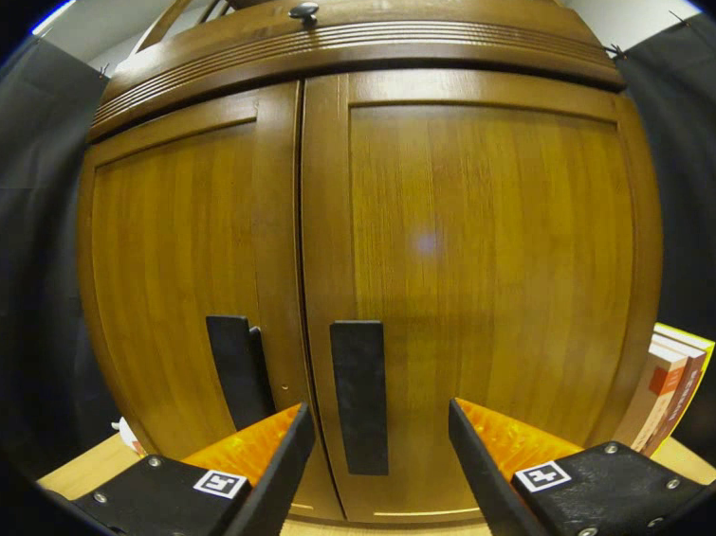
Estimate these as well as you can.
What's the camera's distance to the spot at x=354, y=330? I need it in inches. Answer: around 7.2 in
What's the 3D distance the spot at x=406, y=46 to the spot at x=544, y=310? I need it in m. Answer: around 0.248 m
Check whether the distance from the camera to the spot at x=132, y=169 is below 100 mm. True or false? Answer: false
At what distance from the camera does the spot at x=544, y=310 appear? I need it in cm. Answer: around 18.5 cm
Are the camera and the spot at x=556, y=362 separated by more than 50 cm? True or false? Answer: false
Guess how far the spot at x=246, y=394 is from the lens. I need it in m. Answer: around 0.192 m
